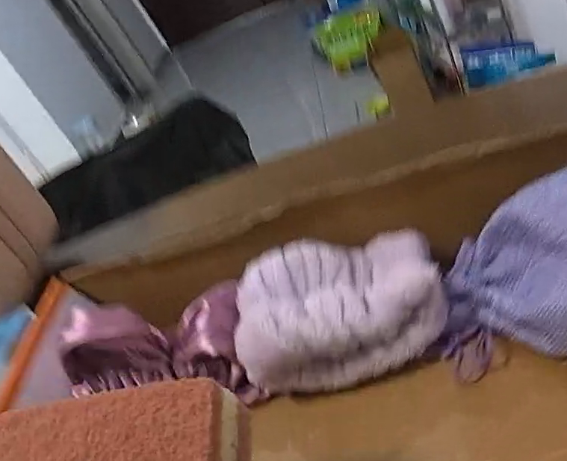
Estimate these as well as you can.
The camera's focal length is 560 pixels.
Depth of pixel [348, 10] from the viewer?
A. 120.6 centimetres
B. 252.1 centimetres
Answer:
B
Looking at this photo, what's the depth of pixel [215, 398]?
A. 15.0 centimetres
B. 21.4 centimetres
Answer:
A
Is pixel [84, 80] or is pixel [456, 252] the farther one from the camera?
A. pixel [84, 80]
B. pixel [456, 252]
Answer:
A
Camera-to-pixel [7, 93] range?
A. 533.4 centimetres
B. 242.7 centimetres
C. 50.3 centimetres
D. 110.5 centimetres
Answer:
B
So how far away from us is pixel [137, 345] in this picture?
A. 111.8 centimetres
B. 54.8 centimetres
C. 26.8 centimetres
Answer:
C
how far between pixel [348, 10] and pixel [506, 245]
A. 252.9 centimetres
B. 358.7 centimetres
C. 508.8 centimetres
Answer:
A
